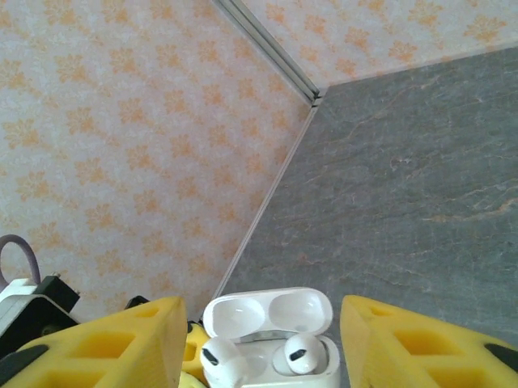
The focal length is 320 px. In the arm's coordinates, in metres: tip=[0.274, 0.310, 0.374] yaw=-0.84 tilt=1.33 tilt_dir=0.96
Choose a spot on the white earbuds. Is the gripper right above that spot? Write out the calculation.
White earbuds: at (304, 353)
Going straight down, the gripper lands: below the image
Gap right in the image: about -0.024 m
Gap up in the image: about 0.005 m
Image right, in the arm's axes = (cos(yaw), sin(yaw)) = (cos(-0.84), sin(-0.84)) = (0.667, -0.745)
Image up, in the arm's axes = (-sin(yaw), cos(yaw)) = (0.745, 0.667)
Move = gap right * image right + gap up * image up = -0.024 * (0.667, -0.745) + 0.005 * (0.745, 0.667) = (-0.012, 0.021) m
Goal = tip + move = (0.274, 0.310) + (-0.012, 0.021) = (0.262, 0.331) m
Distance to move = sqrt((-0.012)^2 + 0.021^2) = 0.024 m
Lined up (within 0.02 m)? 0.024 >= 0.02, so no
